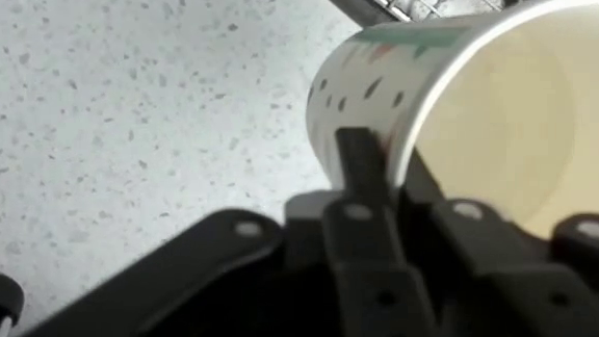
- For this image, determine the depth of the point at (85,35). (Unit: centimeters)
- Estimated at 27.4 cm.
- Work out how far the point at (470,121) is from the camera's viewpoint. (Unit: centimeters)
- The camera is 24.4 cm from the point at (470,121).
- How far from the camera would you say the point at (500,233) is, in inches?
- The point at (500,233) sits about 5.0 in away.
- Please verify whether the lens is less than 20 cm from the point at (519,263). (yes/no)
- Yes.
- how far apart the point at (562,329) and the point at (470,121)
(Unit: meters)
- Straight line: 0.152 m.
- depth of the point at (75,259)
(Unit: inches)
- That's 12.0 in.
